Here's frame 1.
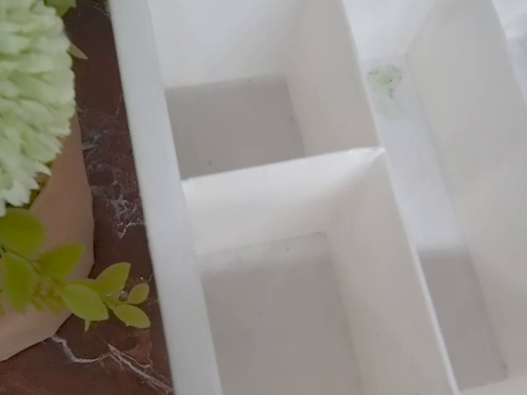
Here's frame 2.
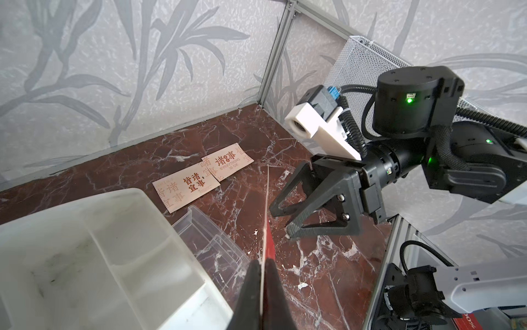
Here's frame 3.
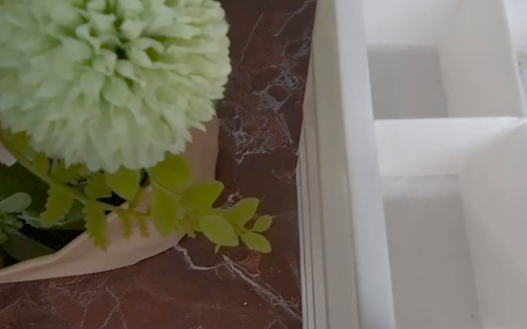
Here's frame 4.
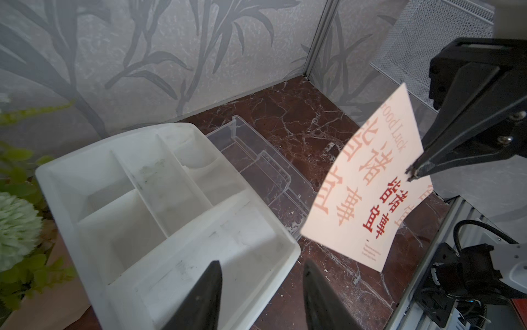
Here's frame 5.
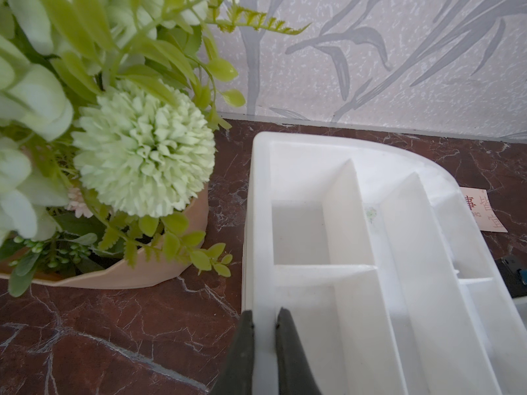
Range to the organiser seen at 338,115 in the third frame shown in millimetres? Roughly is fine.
120 millimeters
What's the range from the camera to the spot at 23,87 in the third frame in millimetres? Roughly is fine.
107 millimeters
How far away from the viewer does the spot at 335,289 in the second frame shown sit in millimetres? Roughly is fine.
459 millimeters
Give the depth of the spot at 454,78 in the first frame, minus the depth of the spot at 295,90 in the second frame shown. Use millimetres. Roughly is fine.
-608 millimeters
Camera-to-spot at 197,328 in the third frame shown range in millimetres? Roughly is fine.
352 millimeters
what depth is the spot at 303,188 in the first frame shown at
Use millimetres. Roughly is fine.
132 millimeters
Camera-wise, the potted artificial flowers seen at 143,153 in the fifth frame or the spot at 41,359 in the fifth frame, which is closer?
the potted artificial flowers seen at 143,153 in the fifth frame
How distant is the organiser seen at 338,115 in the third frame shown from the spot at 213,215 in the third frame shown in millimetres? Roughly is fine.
70 millimeters
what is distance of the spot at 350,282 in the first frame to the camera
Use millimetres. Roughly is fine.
150 millimeters
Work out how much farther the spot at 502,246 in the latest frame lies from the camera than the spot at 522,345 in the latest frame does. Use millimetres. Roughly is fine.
289 millimeters
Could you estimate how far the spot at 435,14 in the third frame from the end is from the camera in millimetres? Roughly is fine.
173 millimeters
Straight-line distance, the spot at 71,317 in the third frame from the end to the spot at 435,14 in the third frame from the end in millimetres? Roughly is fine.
343 millimeters
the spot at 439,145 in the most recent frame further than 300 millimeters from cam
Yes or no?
yes
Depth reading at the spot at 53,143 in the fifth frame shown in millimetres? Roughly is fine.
95 millimeters
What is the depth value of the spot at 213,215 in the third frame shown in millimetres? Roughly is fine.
168 millimeters
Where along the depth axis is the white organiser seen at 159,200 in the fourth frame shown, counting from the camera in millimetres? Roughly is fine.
242 millimeters
